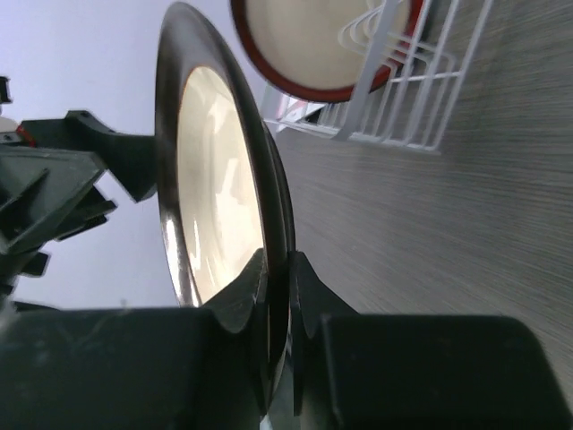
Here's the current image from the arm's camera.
### From the camera, how far is the spot at (249, 196)? Round it.
19 centimeters

### From the camera, how far is the spot at (408, 174)? Round it.
35 centimeters

### From the camera, how far is the spot at (18, 73)? Round it.
67 centimeters

